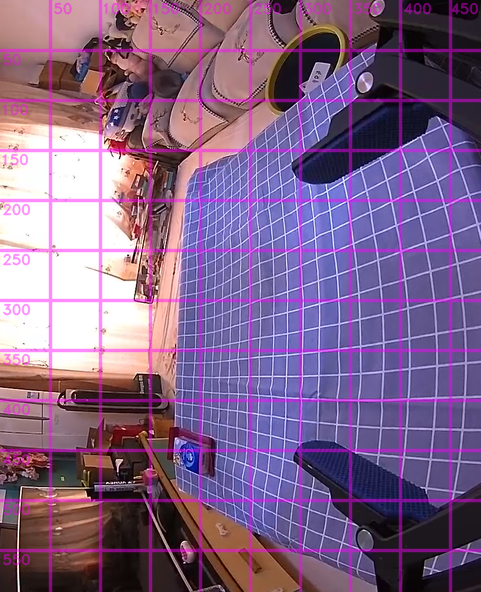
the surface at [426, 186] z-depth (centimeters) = 24
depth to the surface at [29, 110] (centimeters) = 212
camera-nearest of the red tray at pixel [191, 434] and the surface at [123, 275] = red tray at pixel [191, 434]
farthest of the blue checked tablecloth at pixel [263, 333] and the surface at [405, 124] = blue checked tablecloth at pixel [263, 333]
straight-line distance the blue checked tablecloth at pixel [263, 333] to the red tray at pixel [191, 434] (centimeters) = 25
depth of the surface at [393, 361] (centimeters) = 25
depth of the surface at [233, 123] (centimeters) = 173
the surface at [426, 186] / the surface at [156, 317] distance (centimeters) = 254
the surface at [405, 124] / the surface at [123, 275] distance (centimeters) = 296
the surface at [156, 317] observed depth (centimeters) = 261
